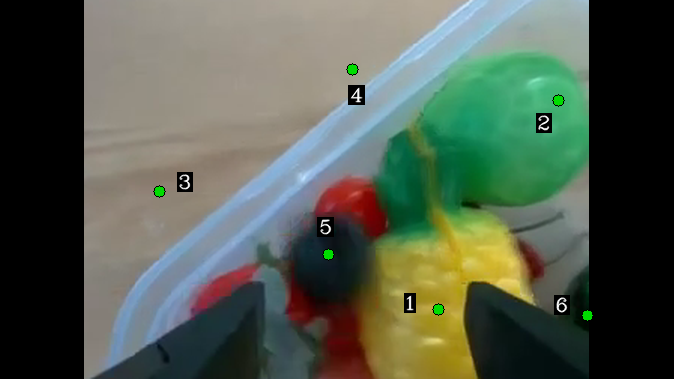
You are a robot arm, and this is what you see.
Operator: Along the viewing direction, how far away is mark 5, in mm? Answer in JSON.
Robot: {"answer_mm": 122}
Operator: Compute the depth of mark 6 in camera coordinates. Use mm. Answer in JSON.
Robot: {"answer_mm": 152}
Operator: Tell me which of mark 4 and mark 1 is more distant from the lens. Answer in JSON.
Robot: {"answer": "mark 4"}
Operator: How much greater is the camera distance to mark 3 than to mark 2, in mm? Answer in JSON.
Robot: {"answer_mm": 30}
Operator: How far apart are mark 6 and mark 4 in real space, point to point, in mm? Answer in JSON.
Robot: {"answer_mm": 118}
